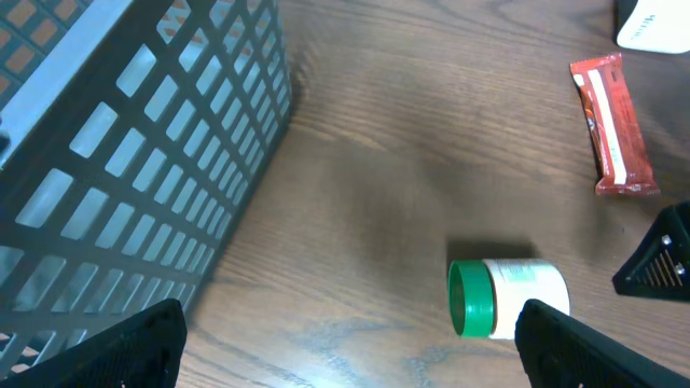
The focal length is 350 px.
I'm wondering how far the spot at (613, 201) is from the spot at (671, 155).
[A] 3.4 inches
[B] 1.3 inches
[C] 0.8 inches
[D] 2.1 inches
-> A
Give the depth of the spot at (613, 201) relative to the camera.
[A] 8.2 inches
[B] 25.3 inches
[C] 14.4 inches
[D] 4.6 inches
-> C
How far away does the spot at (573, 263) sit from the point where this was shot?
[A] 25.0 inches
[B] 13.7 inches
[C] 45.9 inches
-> B
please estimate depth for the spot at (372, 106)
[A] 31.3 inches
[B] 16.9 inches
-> B
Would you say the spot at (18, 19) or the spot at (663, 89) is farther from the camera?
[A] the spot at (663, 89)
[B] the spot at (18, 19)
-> A
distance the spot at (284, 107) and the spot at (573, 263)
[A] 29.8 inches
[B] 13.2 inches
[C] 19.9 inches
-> B
